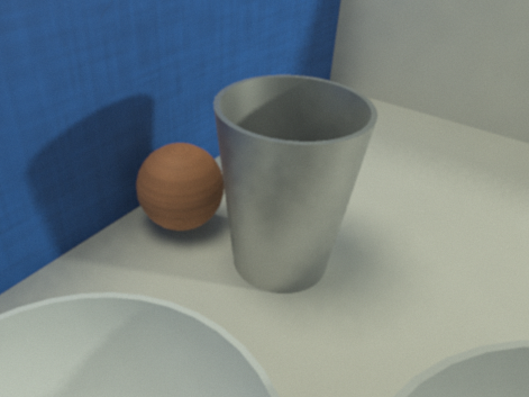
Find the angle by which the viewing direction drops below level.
35°

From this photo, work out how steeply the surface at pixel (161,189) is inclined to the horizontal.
62°

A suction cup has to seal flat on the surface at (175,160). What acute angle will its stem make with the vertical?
21°

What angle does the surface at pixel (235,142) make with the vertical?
7°

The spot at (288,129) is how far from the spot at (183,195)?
74 mm

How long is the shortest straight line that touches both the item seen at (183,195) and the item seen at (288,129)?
13 mm

